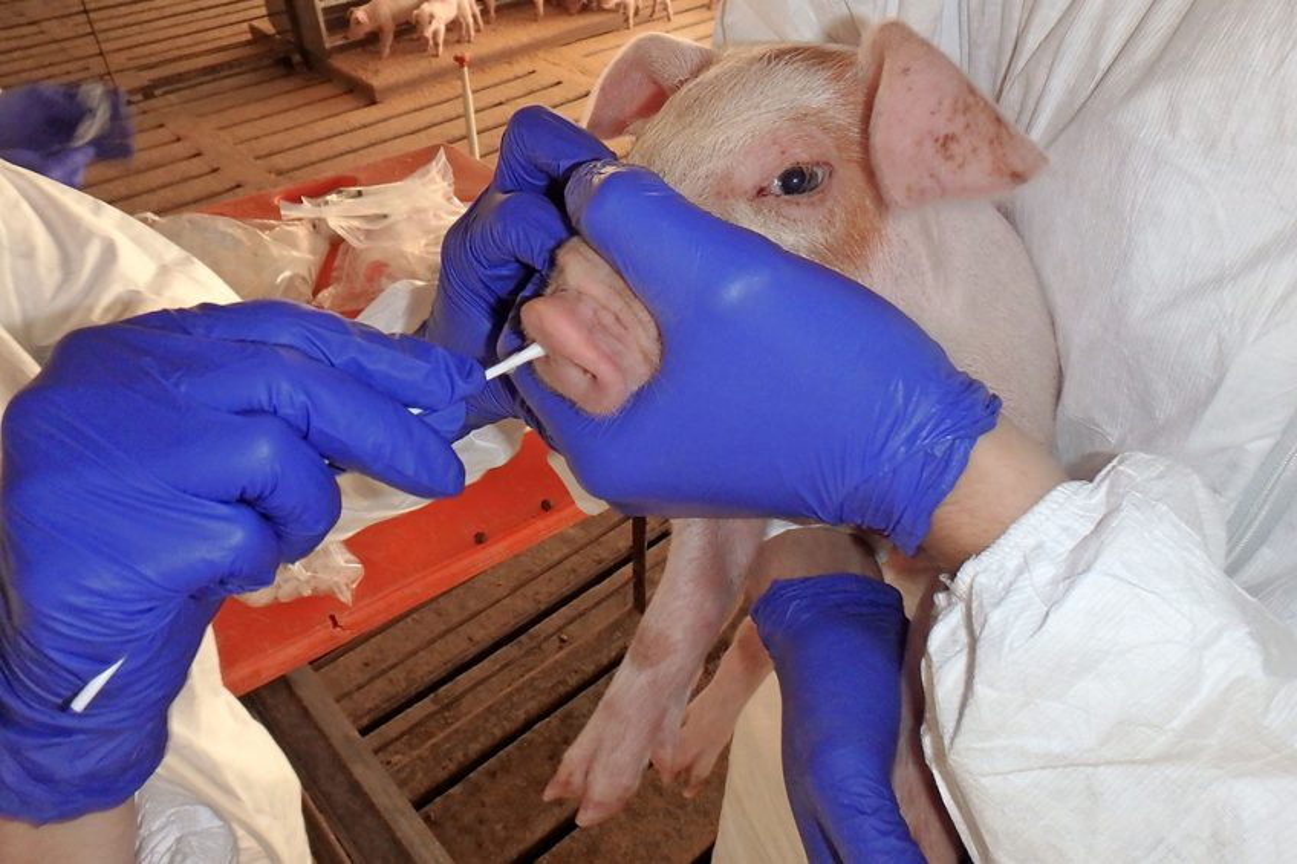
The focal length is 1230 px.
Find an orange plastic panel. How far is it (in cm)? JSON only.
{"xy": [407, 537], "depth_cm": 66.2}
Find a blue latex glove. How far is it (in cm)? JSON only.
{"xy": [759, 380], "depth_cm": 39.0}
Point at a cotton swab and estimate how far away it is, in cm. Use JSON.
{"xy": [507, 366], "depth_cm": 38.6}
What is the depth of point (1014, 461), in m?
0.372
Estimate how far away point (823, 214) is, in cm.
43.2
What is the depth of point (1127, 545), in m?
0.345
